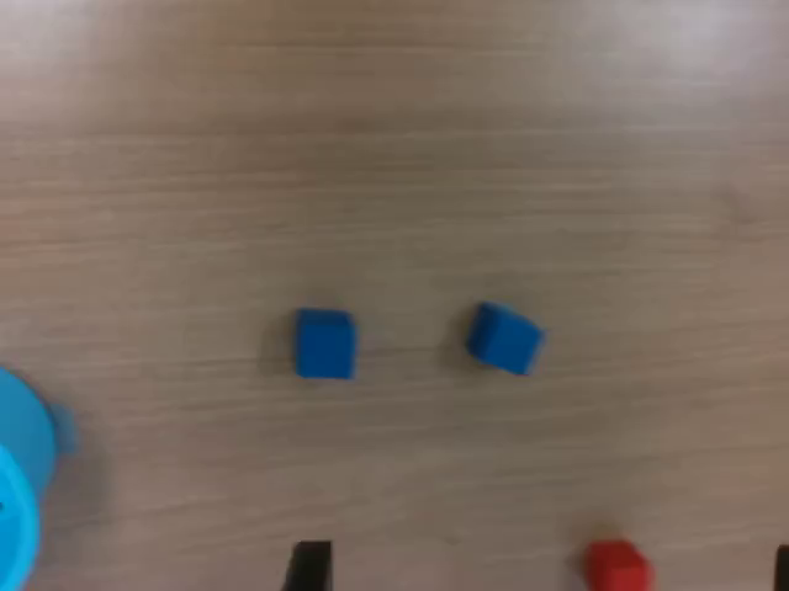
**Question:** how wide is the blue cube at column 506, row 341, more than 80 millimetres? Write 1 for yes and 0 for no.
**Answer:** 0

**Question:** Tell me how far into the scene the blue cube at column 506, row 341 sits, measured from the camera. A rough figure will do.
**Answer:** 358 millimetres

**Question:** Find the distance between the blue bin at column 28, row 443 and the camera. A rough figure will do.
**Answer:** 298 millimetres

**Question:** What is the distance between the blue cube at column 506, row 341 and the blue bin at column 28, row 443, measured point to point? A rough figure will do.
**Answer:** 208 millimetres

